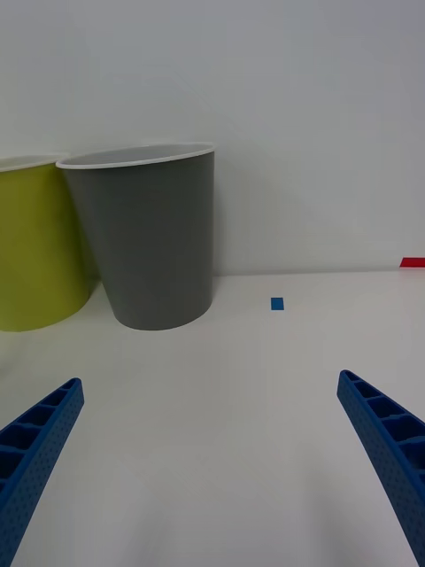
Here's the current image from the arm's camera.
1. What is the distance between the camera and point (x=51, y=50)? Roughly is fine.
Depth: 52 centimeters.
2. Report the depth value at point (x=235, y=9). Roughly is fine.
Point (x=235, y=9) sits about 45 centimeters away.
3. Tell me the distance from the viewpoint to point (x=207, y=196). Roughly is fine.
44 centimeters, roughly.
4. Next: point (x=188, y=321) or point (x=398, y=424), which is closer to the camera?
That would be point (x=398, y=424).
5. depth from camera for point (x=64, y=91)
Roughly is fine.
About 54 centimeters.
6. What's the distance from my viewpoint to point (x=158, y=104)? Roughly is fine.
That's 53 centimeters.
